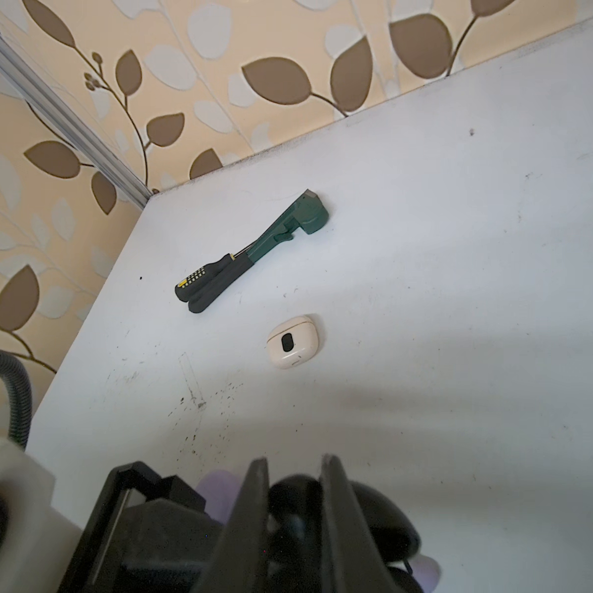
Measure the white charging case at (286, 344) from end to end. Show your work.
Actual size: about 5.3 cm
Edges: (268, 354), (316, 331)
Size in pixels = sqrt((316 - 268)^2 + (354 - 331)^2) = 53 px
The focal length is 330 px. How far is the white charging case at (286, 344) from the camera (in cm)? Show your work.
Distance = focal length * actual size / size in pixels = 330 * 5.3 / 53 = 33.0 cm
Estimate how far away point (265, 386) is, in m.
0.34
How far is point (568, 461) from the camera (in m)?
0.21
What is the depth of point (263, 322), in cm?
39.0
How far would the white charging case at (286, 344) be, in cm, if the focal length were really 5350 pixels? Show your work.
Distance = focal length * actual size / size in pixels = 5350 * 5.3 / 53 = 535.0 cm
